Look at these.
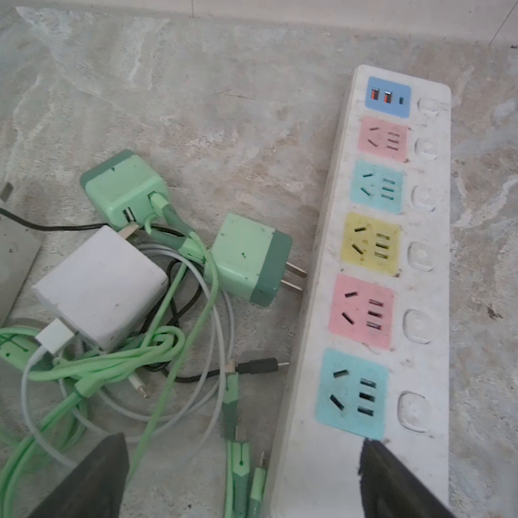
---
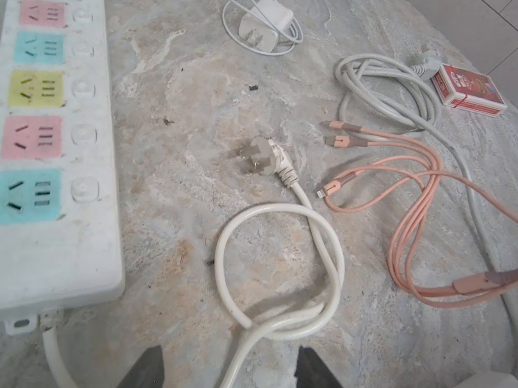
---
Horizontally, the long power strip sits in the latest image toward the left.
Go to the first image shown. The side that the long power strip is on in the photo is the right.
